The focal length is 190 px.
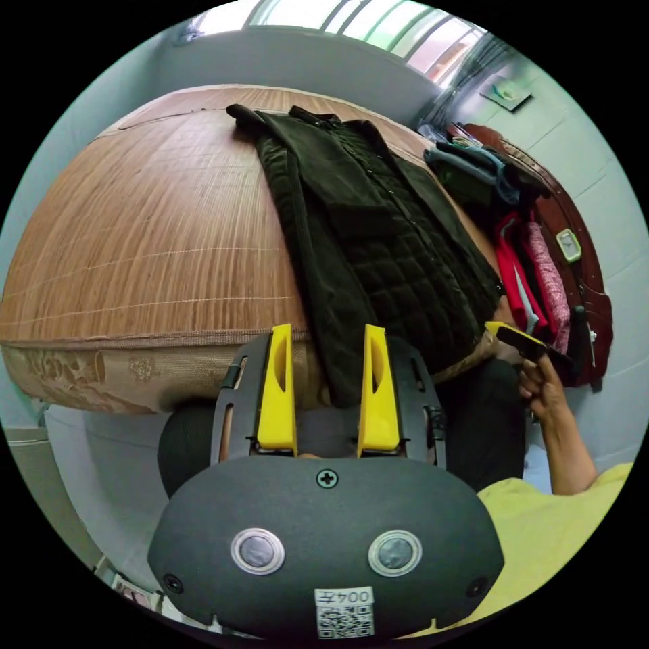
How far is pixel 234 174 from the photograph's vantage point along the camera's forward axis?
226 mm

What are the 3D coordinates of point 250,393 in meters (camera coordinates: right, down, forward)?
(-0.033, 0.027, 0.077)

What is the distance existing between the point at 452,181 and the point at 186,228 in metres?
0.87

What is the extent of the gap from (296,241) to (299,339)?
0.390 ft

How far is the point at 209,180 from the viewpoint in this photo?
0.21 meters

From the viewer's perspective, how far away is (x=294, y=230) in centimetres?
21.5

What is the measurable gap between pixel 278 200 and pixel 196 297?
17.1 centimetres

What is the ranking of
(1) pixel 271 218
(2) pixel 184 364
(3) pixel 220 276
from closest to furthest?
(2) pixel 184 364
(3) pixel 220 276
(1) pixel 271 218

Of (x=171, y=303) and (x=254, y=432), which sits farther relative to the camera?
(x=171, y=303)

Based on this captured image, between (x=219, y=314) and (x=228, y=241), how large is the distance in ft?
0.31

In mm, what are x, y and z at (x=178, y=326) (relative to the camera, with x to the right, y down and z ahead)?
(-143, -3, 152)

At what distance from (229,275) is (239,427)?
169mm

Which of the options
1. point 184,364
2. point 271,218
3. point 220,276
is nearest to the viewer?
point 184,364

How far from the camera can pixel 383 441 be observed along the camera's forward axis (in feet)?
0.20

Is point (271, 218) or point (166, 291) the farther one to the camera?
point (271, 218)

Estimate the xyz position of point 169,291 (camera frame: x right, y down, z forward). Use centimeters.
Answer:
(-16.4, -4.0, 15.6)

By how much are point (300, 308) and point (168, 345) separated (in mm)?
141

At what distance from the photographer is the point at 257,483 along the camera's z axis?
4.3cm

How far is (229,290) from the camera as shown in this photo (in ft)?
0.59

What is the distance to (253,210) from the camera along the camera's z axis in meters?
0.22

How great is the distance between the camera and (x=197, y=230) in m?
0.18

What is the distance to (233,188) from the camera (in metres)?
0.22

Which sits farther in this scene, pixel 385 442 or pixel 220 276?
pixel 220 276
